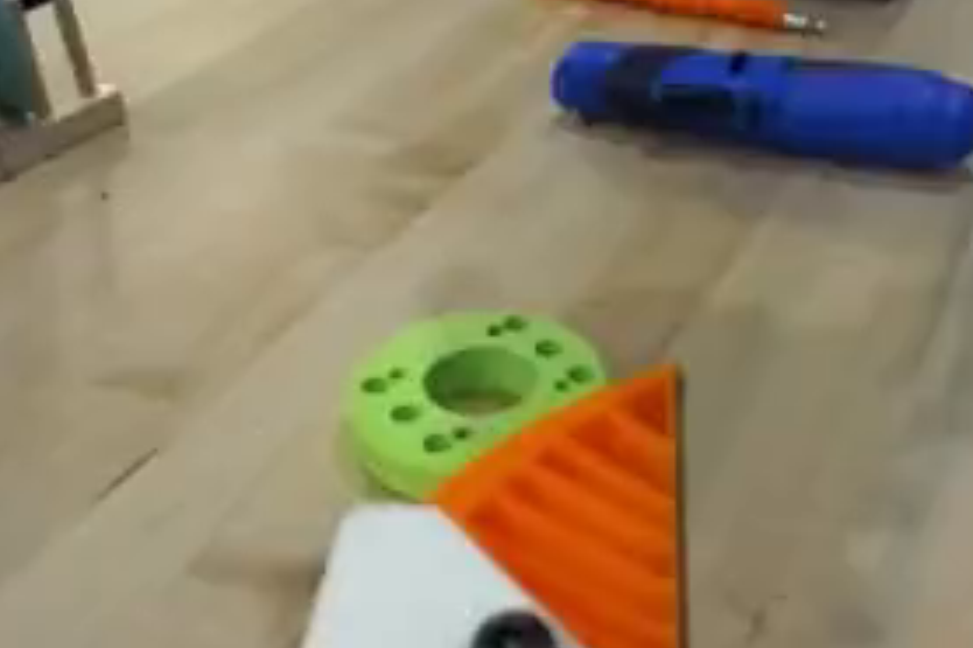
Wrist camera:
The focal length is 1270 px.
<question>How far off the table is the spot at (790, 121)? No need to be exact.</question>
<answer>0.03 m</answer>
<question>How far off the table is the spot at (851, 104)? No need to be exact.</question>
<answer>0.04 m</answer>
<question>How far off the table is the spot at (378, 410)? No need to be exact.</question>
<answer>0.02 m</answer>
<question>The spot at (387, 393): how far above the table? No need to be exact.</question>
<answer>0.02 m</answer>
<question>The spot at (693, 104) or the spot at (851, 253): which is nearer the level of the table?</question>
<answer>the spot at (851, 253)</answer>
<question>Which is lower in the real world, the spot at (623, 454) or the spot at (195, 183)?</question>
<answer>the spot at (195, 183)</answer>
